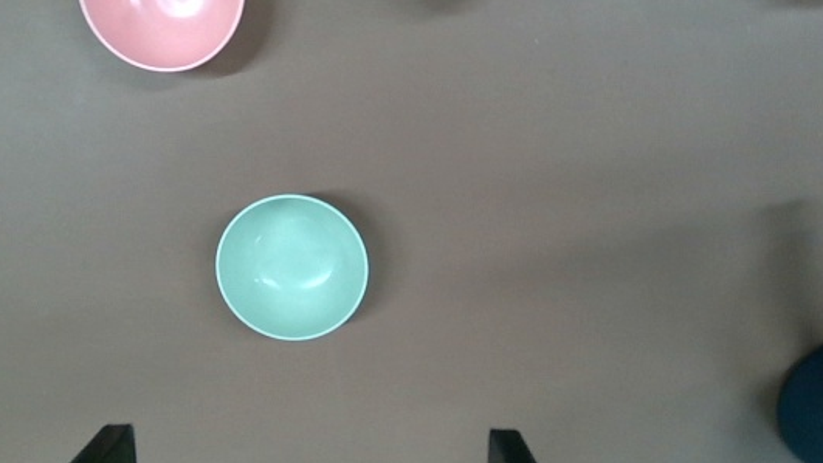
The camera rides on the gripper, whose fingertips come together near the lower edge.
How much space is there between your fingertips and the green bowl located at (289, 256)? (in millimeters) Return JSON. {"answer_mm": 425}
